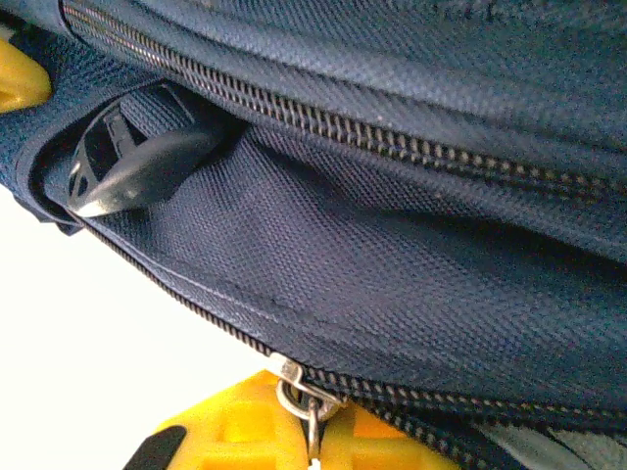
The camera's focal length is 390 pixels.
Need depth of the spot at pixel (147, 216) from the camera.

9.8cm

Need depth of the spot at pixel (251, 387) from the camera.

7.7cm

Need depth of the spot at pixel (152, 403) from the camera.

20.4cm

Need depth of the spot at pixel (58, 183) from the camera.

10.3cm

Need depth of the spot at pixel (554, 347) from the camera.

6.8cm

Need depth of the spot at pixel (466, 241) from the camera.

8.0cm

